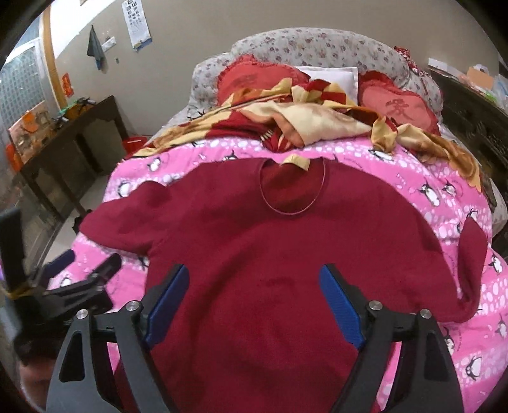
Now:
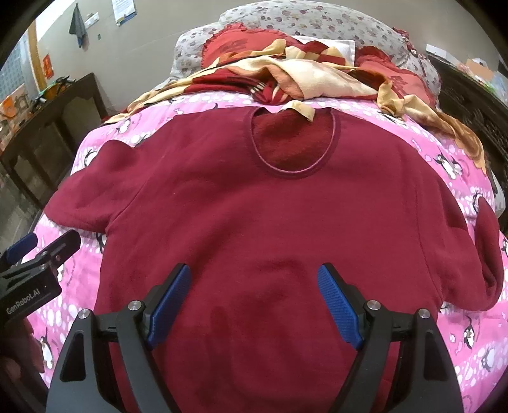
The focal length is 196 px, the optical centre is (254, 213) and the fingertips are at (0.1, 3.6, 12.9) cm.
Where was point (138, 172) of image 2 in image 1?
[173, 209]
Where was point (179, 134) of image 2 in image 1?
[204, 180]
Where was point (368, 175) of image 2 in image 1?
[349, 214]
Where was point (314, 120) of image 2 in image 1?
[309, 169]
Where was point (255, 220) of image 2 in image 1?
[263, 251]
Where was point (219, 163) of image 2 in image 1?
[237, 206]
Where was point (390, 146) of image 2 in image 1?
[370, 188]
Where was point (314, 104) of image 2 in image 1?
[312, 151]
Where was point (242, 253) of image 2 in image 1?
[252, 278]
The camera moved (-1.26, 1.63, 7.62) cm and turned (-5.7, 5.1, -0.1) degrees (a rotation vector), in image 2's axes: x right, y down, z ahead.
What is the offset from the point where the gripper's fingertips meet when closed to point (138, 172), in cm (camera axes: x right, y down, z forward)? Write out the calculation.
Match in image 1: (173, 209)
Lens distortion: too large to triangulate
Depth ~ 21.9 cm
Right of the camera ~ -15.1 cm
Down from the camera ~ -5.4 cm
From the fingertips = (right, down, depth) - fingertips = (-15.1, -5.4, 21.9) - (0.1, 3.6, 12.9) = (-15.2, -9.0, 9.0) cm
Is that point where the fingertips would close? no
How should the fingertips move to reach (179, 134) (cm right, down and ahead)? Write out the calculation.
Match in image 1: (204, 180)
Lens distortion: too large to triangulate
Depth ~ 22.7 cm
Right of the camera ~ -9.8 cm
Down from the camera ~ -10.4 cm
From the fingertips = (right, down, depth) - fingertips = (-9.8, -10.4, 22.7) - (0.1, 3.6, 12.9) = (-9.9, -14.0, 9.8) cm
Is that point where the fingertips would close? no
